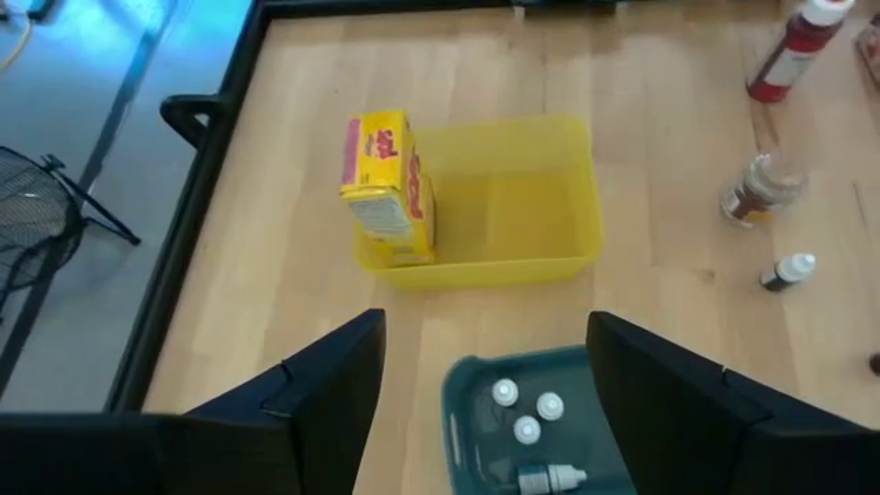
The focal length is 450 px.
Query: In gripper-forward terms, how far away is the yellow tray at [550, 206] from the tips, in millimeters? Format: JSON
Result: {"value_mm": 294}
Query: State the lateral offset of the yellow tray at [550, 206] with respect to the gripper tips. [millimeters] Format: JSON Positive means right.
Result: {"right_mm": 85}
